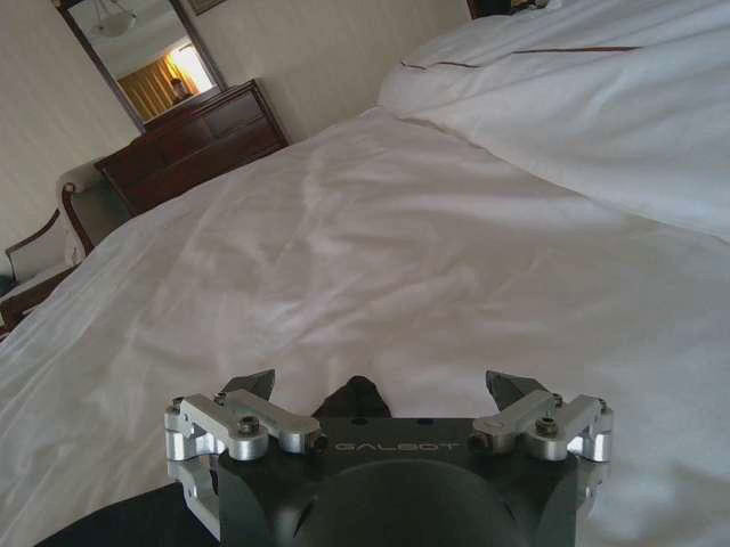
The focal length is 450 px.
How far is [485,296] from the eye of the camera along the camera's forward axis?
1.121 feet

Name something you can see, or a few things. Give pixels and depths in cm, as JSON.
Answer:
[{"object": "T-shirt", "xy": [354, 398], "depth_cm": 30.7}]

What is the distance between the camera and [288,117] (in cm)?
333.4

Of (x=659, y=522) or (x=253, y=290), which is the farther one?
(x=253, y=290)

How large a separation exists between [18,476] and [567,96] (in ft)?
2.197

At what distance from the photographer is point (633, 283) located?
28.4cm

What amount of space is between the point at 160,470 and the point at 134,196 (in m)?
3.052

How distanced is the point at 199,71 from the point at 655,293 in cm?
344.1

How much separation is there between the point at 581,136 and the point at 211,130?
2.838 m

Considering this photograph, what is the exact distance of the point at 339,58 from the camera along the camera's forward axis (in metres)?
3.219

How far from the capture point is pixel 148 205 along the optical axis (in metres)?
3.012

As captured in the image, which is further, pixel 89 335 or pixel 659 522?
pixel 89 335

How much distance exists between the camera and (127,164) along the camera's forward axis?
2898 mm

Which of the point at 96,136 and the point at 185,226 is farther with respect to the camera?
the point at 96,136

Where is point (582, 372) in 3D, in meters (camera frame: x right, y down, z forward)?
(0.123, 0.053, 0.247)

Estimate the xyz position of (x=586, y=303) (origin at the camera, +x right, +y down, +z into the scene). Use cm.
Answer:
(14.6, 1.7, 28.6)

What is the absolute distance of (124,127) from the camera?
3206 mm

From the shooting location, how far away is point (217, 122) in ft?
9.380
